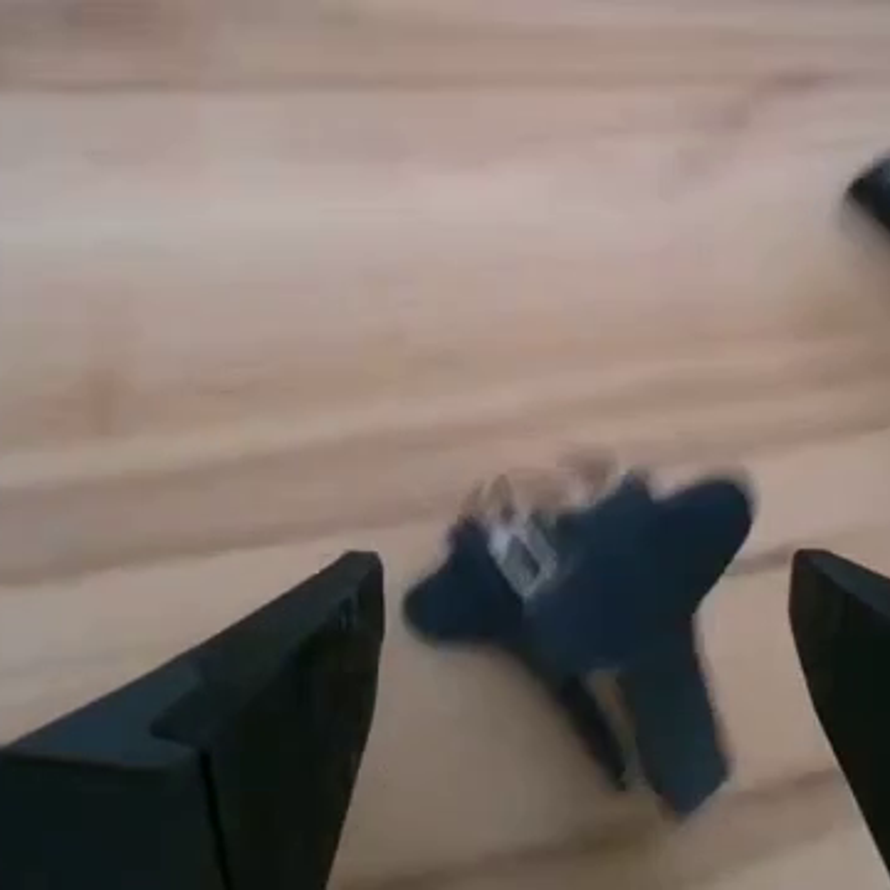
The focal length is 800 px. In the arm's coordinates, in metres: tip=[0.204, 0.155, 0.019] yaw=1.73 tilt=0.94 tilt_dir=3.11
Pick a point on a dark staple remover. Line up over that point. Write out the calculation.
Dark staple remover: pixel (589, 594)
Going straight down, the gripper lands at: (597, 592)
Gap right in the picture ~ -0.003 m
Gap up in the picture ~ -0.002 m
Picture right, in the arm's axes = (cos(yaw), sin(yaw)) = (cos(1.73), sin(1.73)) = (-0.159, 0.987)
Picture up, in the arm's axes = (-sin(yaw), cos(yaw)) = (-0.987, -0.159)
Move = gap right * picture right + gap up * picture up = -0.003 * (-0.159, 0.987) + (-0.002) * (-0.987, -0.159) = (0.002, -0.003) m
Target = tip + move = (0.204, 0.155) + (0.002, -0.003) = (0.206, 0.152) m
Length of the move = sqrt(0.002**2 + (-0.003)**2) = 0.004 m
Lined up already (within 0.02 m)? 0.004 < 0.02, so yes
